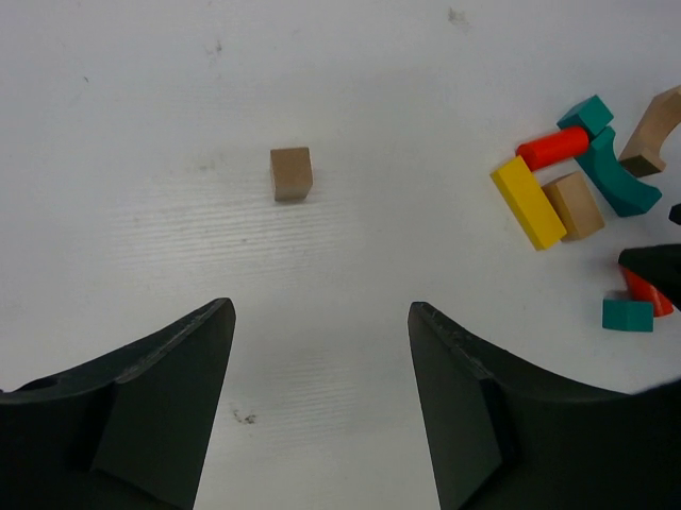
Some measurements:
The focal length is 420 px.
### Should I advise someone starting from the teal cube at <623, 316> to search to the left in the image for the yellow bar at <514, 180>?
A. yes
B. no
A.

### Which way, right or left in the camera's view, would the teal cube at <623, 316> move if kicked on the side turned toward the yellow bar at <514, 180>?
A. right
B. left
A.

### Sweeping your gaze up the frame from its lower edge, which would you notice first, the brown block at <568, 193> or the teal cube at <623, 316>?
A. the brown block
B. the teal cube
B.

